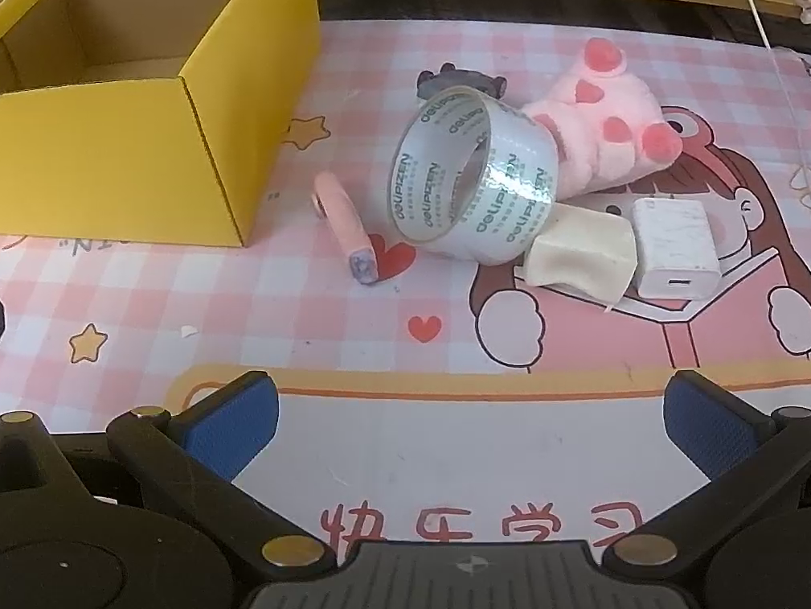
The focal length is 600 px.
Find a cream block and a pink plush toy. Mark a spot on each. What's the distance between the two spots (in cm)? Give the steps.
Cream block: pixel (581, 253), depth ≈ 28.7 cm
Pink plush toy: pixel (601, 137), depth ≈ 31.4 cm
Gap across the image ≈ 6.4 cm
Depth gap = 31.4 - 28.7 = 2.7 cm
Total distance = sqrt(gap across the image^2 + depth gap^2) = sqrt(6.4^2 + 2.7^2) = 6.9 cm
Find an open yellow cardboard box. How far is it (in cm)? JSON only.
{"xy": [111, 149], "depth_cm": 27.0}
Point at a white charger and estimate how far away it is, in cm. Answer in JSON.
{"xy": [675, 245], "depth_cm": 30.2}
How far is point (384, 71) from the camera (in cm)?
44.4
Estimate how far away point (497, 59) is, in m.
0.46
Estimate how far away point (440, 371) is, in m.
0.28
